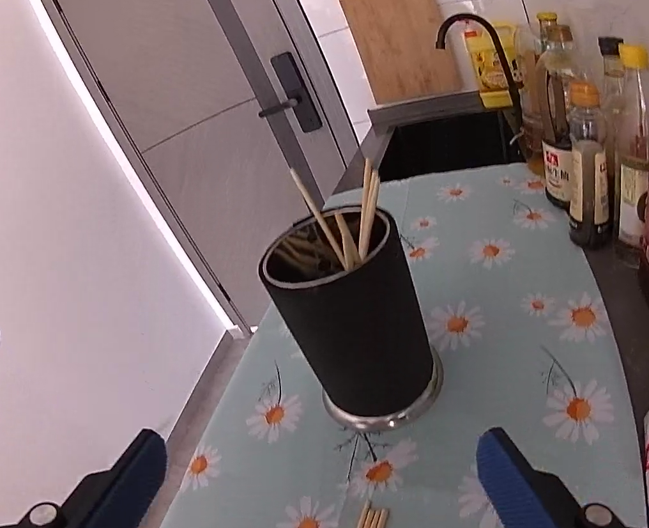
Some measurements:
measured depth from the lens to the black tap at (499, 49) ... 77.4 cm
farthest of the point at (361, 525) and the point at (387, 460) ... the point at (387, 460)
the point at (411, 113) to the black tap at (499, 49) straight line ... 34.2 cm
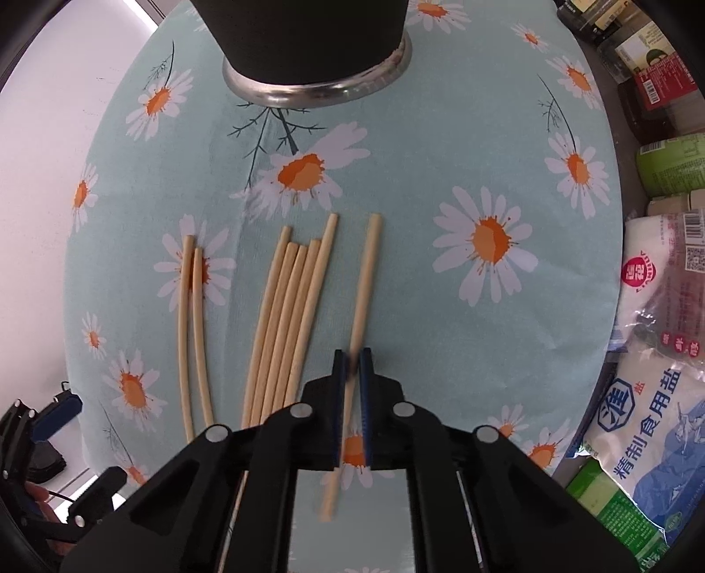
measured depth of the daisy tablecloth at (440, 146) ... 11.9 cm
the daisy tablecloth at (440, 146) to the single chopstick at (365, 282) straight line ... 8.1 cm
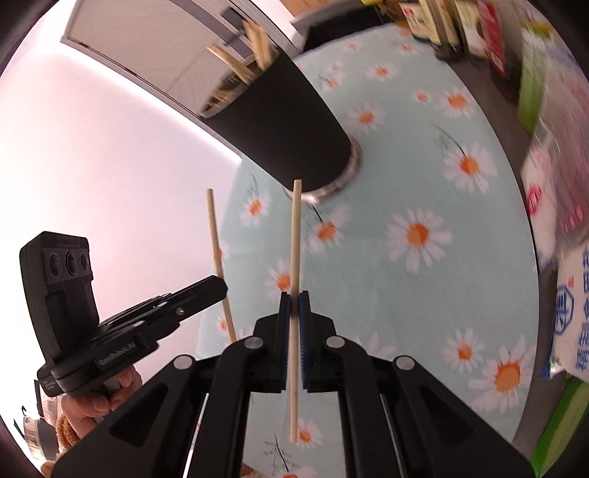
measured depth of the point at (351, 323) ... 19.8 cm
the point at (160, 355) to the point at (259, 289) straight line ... 135.6 cm
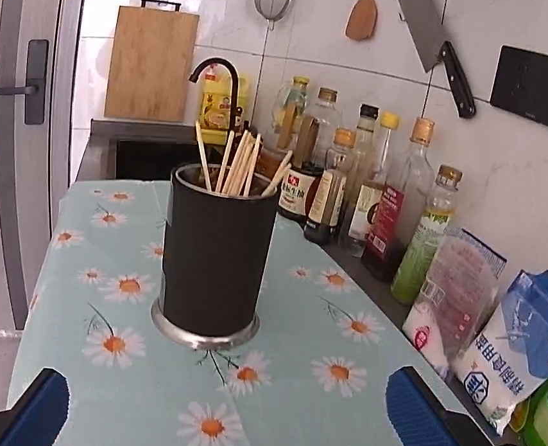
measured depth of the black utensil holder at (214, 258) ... 35.5 cm
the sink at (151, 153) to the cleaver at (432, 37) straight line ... 88.8 cm
